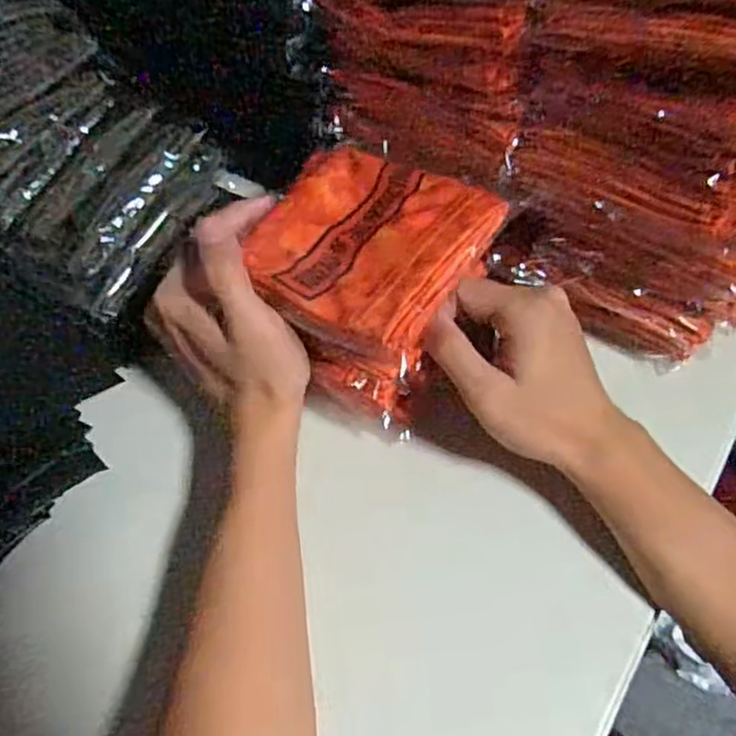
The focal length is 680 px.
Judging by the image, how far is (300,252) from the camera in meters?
0.38

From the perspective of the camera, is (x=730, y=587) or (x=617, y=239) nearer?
(x=730, y=587)

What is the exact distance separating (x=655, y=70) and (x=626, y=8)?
0.03m

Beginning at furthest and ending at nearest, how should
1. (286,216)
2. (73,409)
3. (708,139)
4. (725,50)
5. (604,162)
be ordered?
(73,409)
(286,216)
(604,162)
(708,139)
(725,50)

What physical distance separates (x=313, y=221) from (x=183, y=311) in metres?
0.09

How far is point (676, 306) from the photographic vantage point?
1.292ft

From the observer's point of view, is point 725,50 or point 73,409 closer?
point 725,50

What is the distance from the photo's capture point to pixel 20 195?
457 millimetres

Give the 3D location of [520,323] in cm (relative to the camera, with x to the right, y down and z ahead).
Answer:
(8.0, -2.3, 34.6)

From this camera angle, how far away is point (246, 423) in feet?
1.20

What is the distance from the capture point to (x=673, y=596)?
1.138 ft

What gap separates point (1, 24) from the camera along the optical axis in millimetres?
445

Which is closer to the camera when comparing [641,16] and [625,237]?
[641,16]

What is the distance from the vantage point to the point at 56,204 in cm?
46.8

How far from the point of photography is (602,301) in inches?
16.51

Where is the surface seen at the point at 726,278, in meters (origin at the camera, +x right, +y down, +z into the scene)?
(0.201, -0.050, 0.364)

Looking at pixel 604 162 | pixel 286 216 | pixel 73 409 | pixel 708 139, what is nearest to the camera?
pixel 708 139

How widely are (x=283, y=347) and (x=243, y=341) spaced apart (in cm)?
2.4

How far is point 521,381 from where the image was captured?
35.1cm

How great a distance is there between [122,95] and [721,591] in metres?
0.48

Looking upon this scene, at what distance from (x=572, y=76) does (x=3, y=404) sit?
0.39m

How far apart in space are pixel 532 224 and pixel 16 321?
0.33 metres

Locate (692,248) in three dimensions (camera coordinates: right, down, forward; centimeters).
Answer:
(17.6, -6.4, 35.3)
